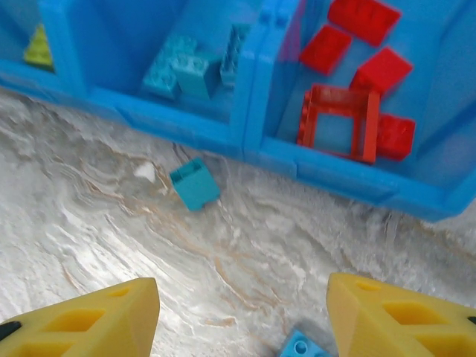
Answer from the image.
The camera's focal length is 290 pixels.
Which side of the red block seen at <385, 70>, right or left from the camera's view, can a gripper come in from sideways with no risk of bumping the light-blue lego seen at <195, 186>?
Answer:
right
Sweeping your gaze up the frame from its lower edge, which would you notice first, the light-blue lego seen at <195, 186> or the red block seen at <385, 70>?
Answer:
the light-blue lego
Taking x as the pixel column, increasing rightward, which object would argmin over x return: the red lego brick seen at <326, 48> or the light-blue lego seen at <195, 186>?
Answer:
the light-blue lego
With pixel rows counted downward from the top edge, which has the larger row number, the light-blue lego seen at <195, 186> or the red block seen at <385, 70>?
Answer:
the light-blue lego
If this photo were cut into a left photo and a right photo, which one, right or left, would the red lego brick seen at <326, 48> mostly be missing from?
Answer:
left
